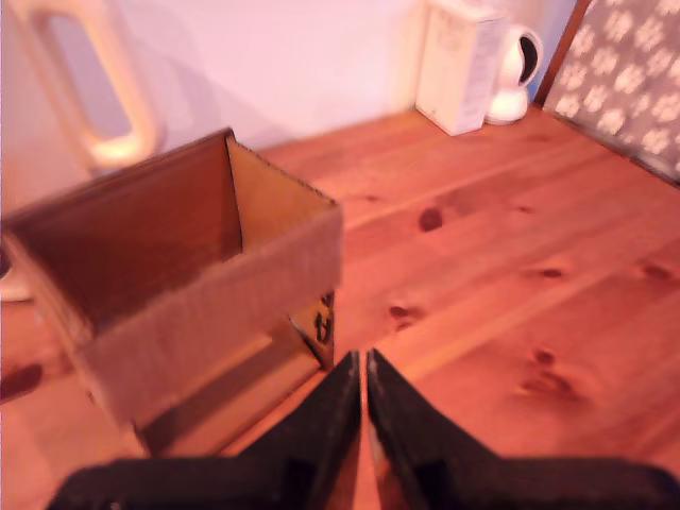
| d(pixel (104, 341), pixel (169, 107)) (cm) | 41 |
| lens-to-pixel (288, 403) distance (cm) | 38 |
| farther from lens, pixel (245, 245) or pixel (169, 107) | pixel (169, 107) |
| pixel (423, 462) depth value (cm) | 7 |
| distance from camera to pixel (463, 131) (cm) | 70 |
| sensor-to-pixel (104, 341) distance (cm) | 21 |
